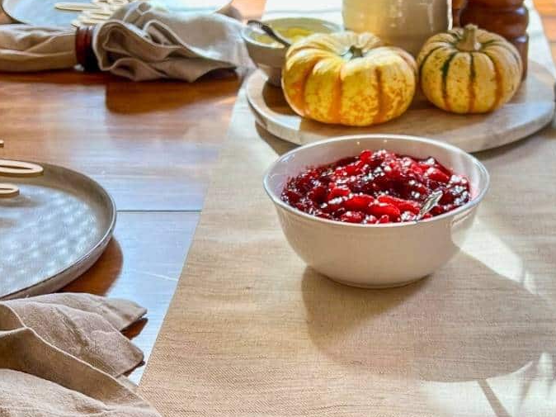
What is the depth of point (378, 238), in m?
0.84
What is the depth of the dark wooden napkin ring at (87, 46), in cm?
130.3
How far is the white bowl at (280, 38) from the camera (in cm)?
121.7
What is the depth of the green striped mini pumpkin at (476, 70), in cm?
115.3
